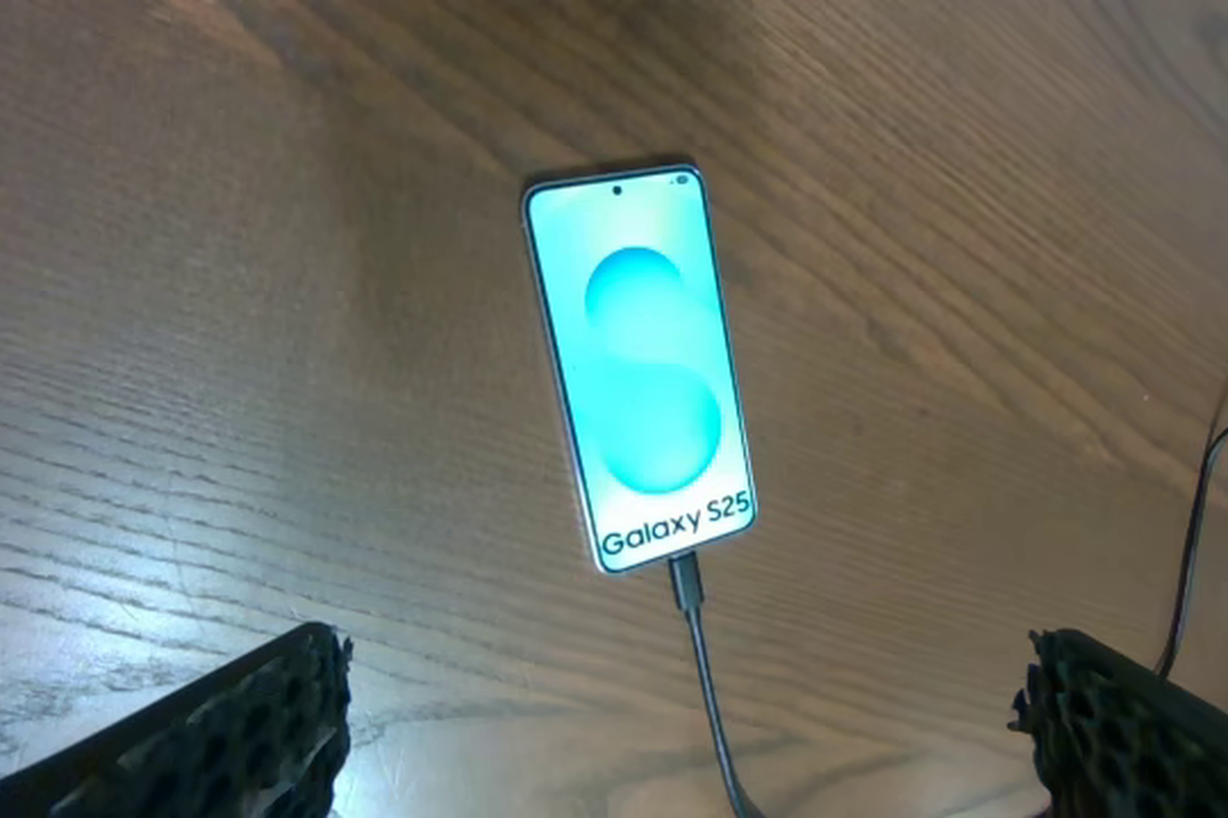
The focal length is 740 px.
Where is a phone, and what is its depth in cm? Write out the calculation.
Location: (621, 248)
Edge pixels: (610, 176), (673, 553)
Apparent size = sqrt((673 - 610)^2 + (553 - 176)^2) = 382 px
True size: about 14.3 cm
Distance = focal length * true size / apparent size = 740 * 14.3 / 382 = 27.7 cm
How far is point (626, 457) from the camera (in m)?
0.278
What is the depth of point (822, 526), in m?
0.331
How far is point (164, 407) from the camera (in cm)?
22.0
